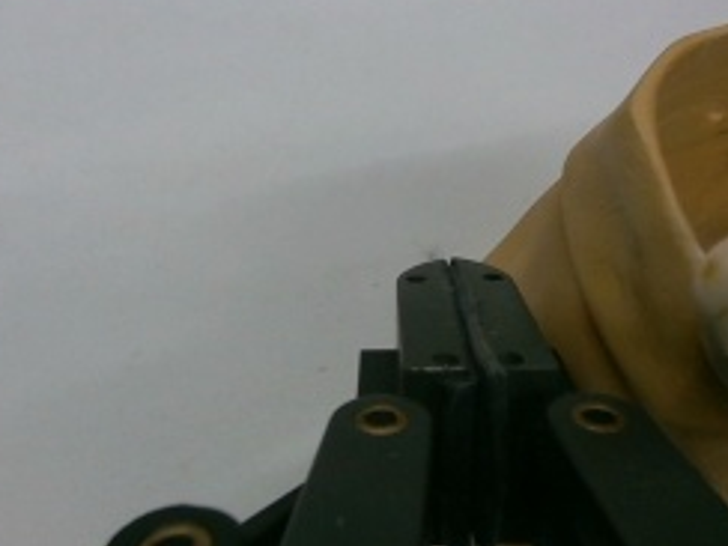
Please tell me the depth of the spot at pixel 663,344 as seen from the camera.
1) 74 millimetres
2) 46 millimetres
1

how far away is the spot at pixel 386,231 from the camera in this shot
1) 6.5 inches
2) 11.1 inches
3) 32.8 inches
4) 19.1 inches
1

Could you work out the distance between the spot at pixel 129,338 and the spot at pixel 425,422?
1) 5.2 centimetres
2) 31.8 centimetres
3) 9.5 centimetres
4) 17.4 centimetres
3

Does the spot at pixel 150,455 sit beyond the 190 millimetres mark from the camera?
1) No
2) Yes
1

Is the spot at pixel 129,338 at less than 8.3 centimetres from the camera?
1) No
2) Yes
1

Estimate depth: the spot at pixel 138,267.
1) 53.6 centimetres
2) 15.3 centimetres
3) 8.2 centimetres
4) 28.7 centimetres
2

